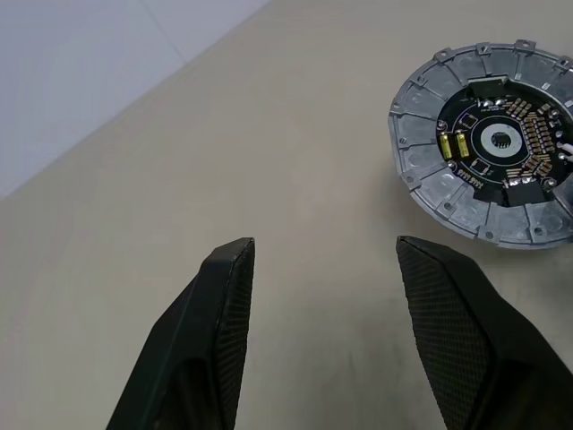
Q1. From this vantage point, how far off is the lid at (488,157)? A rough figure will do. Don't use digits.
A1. Fourteen centimetres.

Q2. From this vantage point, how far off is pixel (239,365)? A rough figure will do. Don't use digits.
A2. Eight centimetres.

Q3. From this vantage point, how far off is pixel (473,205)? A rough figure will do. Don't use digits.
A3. Thirteen centimetres.

